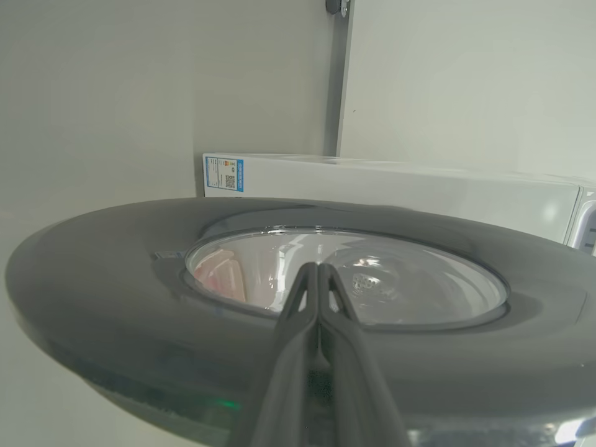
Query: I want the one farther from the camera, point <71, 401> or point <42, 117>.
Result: point <71, 401>
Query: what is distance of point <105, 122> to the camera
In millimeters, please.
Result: 536
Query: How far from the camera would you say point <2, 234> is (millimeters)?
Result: 422
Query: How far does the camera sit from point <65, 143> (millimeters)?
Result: 485
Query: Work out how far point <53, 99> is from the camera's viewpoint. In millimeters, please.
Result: 466
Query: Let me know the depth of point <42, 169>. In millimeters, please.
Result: 460
